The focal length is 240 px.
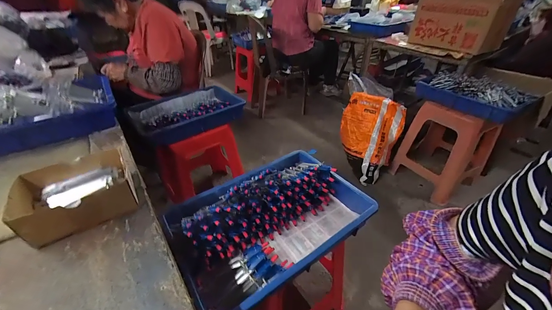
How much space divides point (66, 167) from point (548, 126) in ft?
7.41

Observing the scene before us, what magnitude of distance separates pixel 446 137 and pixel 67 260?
1.67 metres

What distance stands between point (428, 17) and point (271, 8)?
1.20m

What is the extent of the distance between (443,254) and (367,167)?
3.502 ft

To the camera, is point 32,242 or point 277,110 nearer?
point 32,242

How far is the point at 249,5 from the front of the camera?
2.20 meters

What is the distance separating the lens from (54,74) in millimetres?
1013

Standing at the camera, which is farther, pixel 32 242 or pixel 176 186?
pixel 176 186

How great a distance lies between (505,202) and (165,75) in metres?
1.07

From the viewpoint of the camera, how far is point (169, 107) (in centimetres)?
103.9

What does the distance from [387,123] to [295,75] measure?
75.7cm

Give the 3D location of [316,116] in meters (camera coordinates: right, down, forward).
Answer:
(0.342, -0.333, 2.078)

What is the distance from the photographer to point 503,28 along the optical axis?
1225 mm

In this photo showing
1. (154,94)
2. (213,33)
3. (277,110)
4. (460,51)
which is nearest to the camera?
(154,94)

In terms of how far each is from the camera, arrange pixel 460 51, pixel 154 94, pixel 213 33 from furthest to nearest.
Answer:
pixel 213 33 → pixel 460 51 → pixel 154 94

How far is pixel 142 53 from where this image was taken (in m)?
1.00

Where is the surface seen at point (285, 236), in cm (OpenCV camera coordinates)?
(2.2, 19.4, 57.7)

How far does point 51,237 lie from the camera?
1.237 ft

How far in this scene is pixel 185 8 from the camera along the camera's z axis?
2.13m

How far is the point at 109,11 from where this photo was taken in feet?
3.07

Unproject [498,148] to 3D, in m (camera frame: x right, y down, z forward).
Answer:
(1.290, -0.040, 1.408)

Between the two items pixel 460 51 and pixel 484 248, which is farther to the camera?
pixel 460 51

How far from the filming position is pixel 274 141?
1.75 m
